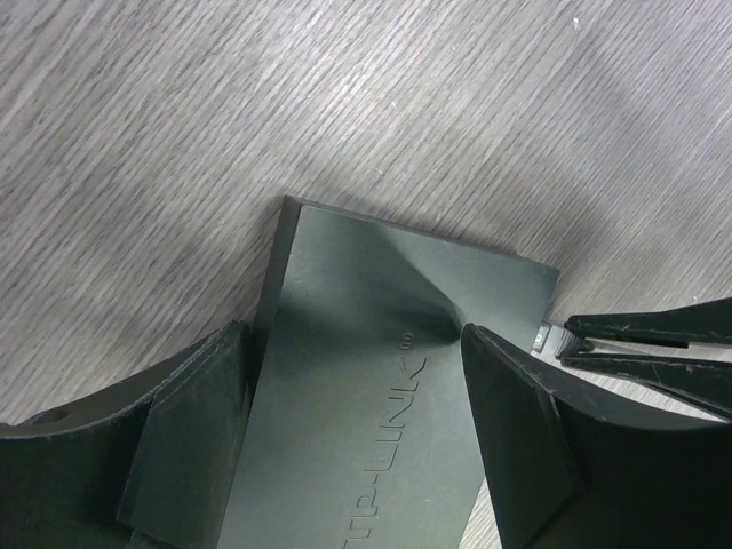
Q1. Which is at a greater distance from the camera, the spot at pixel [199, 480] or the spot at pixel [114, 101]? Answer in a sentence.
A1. Between the spot at pixel [114, 101] and the spot at pixel [199, 480], the one that lies farther from the camera is the spot at pixel [114, 101].

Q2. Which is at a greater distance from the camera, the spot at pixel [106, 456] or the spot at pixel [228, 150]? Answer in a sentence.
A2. Between the spot at pixel [228, 150] and the spot at pixel [106, 456], the one that lies farther from the camera is the spot at pixel [228, 150].

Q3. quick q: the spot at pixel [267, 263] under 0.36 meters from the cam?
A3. Yes

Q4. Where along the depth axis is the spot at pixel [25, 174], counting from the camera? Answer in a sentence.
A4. The spot at pixel [25, 174] is at a depth of 0.120 meters.

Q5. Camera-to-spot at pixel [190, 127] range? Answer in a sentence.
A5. Seen from the camera, the spot at pixel [190, 127] lies at a depth of 0.130 meters.

